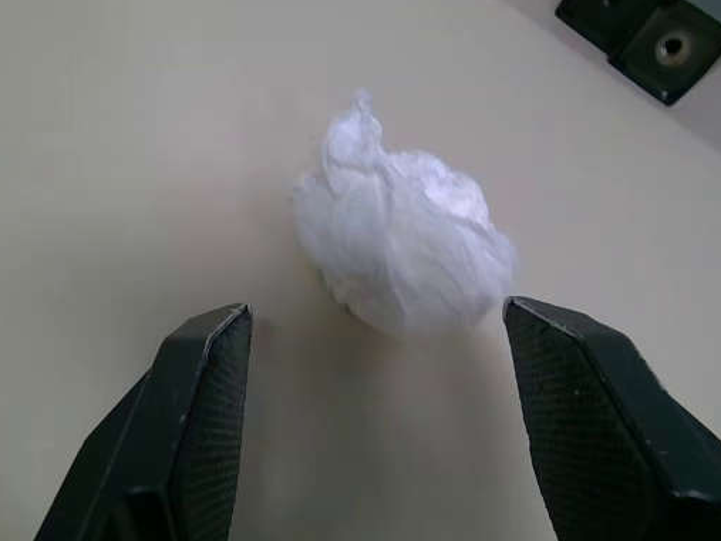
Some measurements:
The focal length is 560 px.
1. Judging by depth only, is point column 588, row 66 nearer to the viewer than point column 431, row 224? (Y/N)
N
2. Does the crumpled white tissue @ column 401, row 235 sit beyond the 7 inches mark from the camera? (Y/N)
N
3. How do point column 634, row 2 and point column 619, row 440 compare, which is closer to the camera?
point column 619, row 440
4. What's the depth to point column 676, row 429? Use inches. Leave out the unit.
2.5
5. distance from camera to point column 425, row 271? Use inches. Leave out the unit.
4.1
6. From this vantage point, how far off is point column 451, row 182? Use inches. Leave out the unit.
4.5
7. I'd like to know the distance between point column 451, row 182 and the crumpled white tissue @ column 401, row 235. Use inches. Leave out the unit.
0.7
